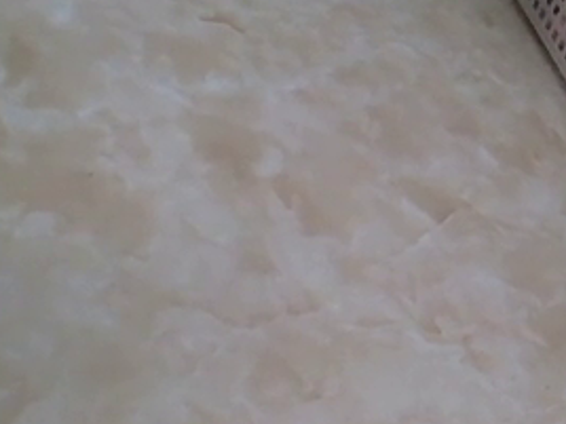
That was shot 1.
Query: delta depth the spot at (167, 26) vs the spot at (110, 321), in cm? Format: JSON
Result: {"answer_cm": 12.6}
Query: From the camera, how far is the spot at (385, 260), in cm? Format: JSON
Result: {"answer_cm": 44.3}
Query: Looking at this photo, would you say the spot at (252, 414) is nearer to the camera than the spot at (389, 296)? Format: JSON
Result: {"answer": true}
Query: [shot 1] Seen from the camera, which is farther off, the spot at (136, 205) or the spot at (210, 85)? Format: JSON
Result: {"answer": "spot at (210, 85)"}
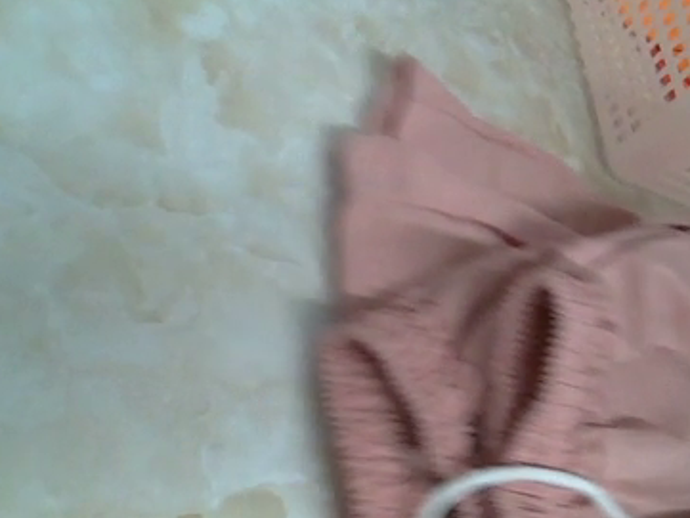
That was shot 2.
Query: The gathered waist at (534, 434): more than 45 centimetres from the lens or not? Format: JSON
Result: {"answer": false}
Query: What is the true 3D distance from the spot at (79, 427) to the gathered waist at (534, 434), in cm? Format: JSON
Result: {"answer_cm": 14.8}
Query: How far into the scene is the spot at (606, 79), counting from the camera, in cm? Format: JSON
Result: {"answer_cm": 47.4}
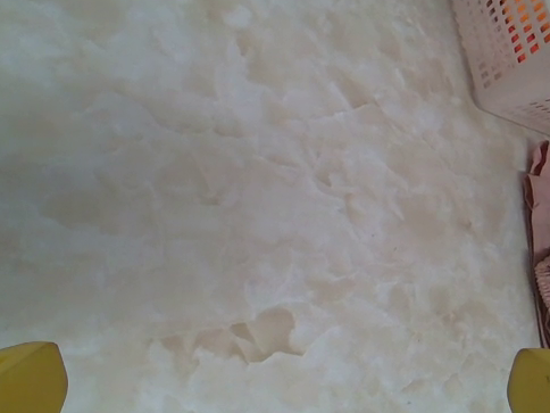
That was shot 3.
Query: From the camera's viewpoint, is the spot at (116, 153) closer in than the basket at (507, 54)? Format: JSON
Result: {"answer": true}
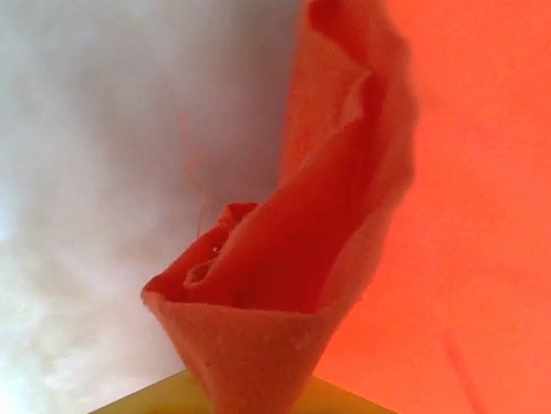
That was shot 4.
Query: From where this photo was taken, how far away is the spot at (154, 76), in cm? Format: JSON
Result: {"answer_cm": 13.4}
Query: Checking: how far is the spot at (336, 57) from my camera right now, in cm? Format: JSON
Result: {"answer_cm": 14.8}
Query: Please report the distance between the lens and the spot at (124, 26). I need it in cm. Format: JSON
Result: {"answer_cm": 12.7}
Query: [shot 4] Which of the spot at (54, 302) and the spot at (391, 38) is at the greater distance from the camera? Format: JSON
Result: {"answer": "spot at (391, 38)"}
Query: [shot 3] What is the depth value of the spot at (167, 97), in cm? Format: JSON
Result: {"answer_cm": 24.9}
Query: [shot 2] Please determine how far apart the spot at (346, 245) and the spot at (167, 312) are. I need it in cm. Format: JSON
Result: {"answer_cm": 8.0}
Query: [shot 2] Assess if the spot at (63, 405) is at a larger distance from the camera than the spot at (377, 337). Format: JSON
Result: {"answer": false}
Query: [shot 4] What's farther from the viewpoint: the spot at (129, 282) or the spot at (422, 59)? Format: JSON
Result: {"answer": "spot at (422, 59)"}
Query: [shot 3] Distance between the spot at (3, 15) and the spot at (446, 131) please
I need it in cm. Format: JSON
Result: {"answer_cm": 33.9}
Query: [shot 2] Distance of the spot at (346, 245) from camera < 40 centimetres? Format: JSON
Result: {"answer": true}
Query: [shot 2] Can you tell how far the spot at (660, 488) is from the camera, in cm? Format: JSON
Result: {"answer_cm": 31.2}
